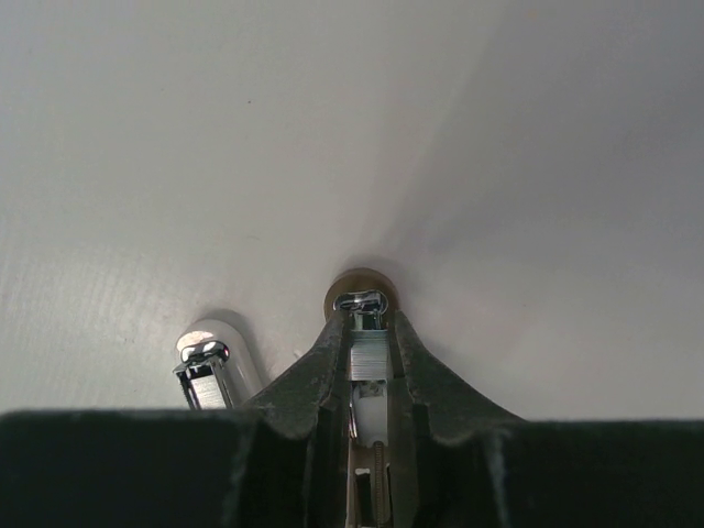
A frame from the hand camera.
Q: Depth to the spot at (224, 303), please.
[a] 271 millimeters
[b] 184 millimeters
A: b
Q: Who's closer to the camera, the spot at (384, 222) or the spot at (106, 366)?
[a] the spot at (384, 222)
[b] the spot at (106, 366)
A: a
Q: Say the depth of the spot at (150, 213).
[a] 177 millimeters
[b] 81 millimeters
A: a
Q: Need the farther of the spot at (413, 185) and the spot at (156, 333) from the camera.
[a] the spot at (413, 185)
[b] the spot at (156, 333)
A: b
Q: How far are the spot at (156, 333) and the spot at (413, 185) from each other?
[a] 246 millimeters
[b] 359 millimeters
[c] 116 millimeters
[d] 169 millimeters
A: c
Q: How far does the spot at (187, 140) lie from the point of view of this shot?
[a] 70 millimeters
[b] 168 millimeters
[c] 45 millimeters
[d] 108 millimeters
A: b
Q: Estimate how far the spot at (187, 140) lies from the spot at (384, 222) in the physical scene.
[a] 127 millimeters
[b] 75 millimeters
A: b
